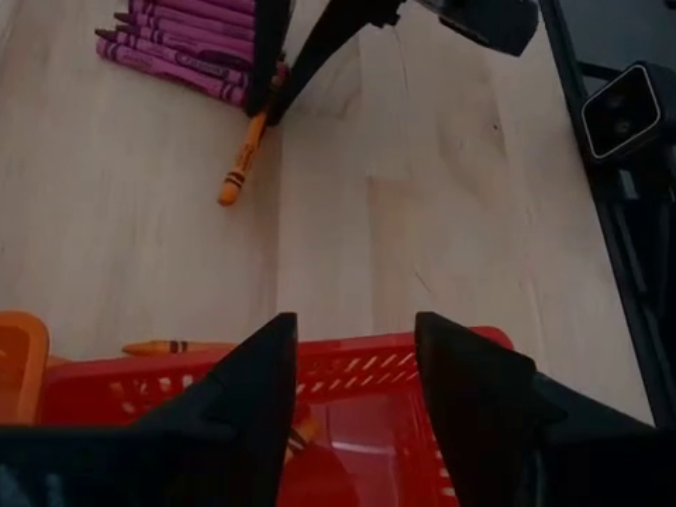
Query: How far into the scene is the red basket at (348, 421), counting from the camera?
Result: It's about 19.4 cm away.
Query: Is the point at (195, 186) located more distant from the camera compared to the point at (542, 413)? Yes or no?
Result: yes
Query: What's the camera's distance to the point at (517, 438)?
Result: The point at (517, 438) sits about 6.4 cm away.
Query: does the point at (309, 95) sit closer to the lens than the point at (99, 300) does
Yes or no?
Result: no
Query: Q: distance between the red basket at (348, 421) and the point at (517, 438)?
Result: My estimate is 14.0 cm.
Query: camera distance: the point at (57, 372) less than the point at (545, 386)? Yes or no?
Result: no
